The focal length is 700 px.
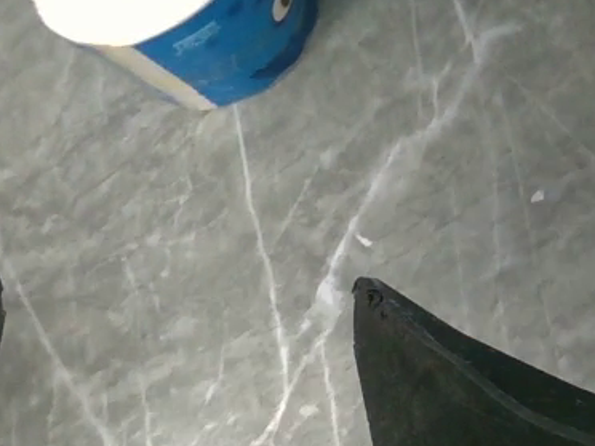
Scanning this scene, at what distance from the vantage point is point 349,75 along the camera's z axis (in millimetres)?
346

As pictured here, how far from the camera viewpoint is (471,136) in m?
0.33

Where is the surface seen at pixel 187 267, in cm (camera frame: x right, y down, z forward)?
(-5.8, 2.3, 35.8)

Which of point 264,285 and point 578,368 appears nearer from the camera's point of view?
point 578,368

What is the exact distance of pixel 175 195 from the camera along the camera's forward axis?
364mm

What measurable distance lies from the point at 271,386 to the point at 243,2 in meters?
0.18

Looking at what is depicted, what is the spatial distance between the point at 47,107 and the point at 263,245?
0.16 m

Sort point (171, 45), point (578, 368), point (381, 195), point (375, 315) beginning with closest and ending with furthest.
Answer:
point (375, 315)
point (171, 45)
point (578, 368)
point (381, 195)

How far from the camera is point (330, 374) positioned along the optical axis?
1.099 ft

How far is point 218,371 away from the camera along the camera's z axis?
34.8 centimetres

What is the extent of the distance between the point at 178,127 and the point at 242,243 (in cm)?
7.3

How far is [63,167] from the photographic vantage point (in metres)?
0.38

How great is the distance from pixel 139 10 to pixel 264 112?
106 mm

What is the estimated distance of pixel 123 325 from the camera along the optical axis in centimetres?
36.4

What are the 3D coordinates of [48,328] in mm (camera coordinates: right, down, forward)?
(-140, 59, 375)

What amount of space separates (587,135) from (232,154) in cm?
16.3

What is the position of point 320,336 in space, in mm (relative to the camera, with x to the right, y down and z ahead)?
(9, 54, 338)

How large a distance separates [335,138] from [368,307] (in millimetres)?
216

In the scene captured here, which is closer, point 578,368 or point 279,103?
point 578,368

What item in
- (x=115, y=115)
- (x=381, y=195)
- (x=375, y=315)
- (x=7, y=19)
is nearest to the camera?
(x=375, y=315)

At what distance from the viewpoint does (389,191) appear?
33.7 cm

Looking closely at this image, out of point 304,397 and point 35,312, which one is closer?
point 304,397

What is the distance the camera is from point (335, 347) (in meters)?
0.34
